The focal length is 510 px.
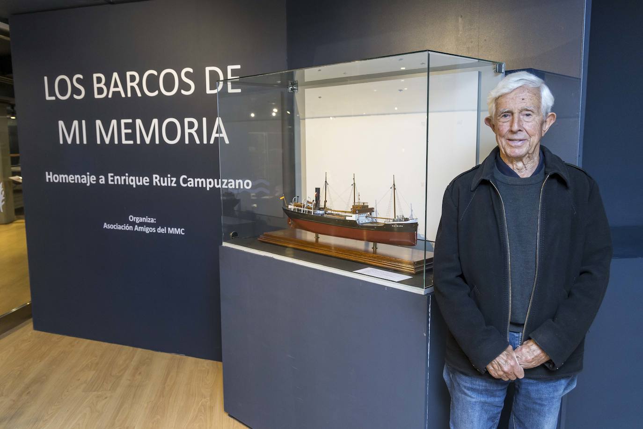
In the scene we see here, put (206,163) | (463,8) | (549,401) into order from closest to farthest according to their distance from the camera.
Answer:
(549,401), (463,8), (206,163)

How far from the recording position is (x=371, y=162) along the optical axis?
2141 mm

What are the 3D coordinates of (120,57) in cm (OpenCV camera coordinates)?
(-143, -111, 365)

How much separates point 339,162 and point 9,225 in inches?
141

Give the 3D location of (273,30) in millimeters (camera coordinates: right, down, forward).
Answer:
(-298, -1128, 3162)

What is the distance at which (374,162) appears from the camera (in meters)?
2.13

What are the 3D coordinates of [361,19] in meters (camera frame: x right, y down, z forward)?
(0.21, -1.04, 2.74)

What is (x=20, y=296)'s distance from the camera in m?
4.64

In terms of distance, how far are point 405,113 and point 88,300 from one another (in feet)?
10.5

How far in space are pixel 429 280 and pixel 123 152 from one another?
271cm

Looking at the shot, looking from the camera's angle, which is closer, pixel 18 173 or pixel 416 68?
pixel 416 68

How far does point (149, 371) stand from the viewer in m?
3.53

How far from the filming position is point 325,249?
2307 millimetres

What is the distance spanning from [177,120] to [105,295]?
1503mm

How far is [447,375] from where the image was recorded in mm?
1707

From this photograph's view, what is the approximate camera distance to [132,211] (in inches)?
149

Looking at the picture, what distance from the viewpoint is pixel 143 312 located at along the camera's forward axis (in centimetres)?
387

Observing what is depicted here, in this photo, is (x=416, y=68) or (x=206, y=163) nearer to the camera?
(x=416, y=68)

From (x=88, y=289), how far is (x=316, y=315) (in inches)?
101

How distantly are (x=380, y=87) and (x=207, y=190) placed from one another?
181cm

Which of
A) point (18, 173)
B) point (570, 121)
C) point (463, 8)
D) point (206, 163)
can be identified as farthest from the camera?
point (18, 173)

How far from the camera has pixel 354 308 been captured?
206cm

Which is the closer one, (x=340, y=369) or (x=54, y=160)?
(x=340, y=369)
